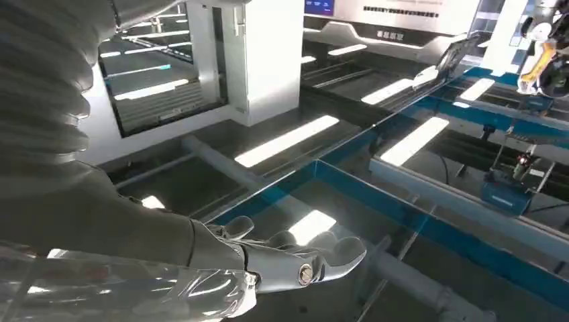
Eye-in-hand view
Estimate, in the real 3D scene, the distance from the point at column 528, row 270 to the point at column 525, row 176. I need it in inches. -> 21.7 in
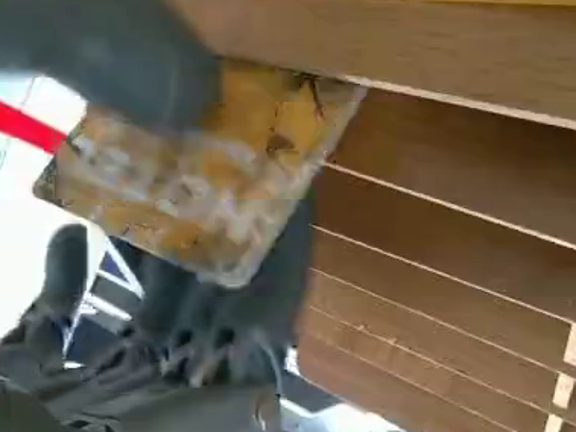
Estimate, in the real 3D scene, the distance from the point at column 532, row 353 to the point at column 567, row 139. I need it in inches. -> 2.4 in
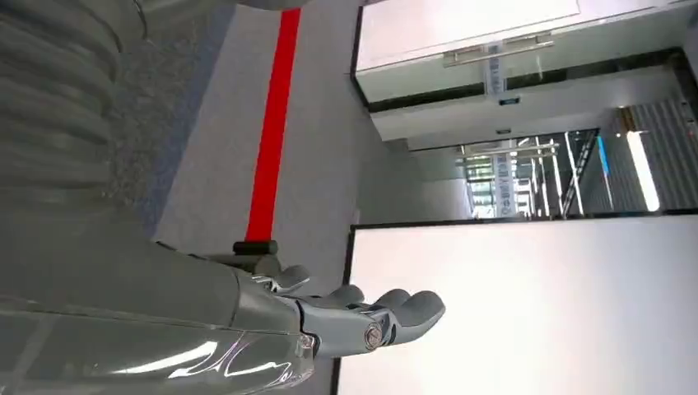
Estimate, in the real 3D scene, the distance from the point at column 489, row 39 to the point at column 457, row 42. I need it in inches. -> 10.3 in
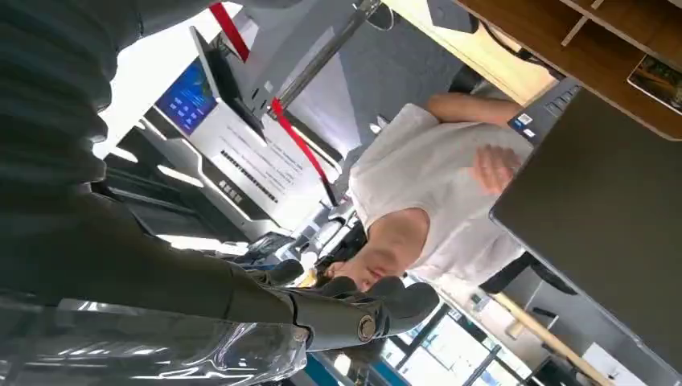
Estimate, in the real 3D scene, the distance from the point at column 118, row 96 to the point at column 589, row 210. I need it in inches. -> 143.0 in
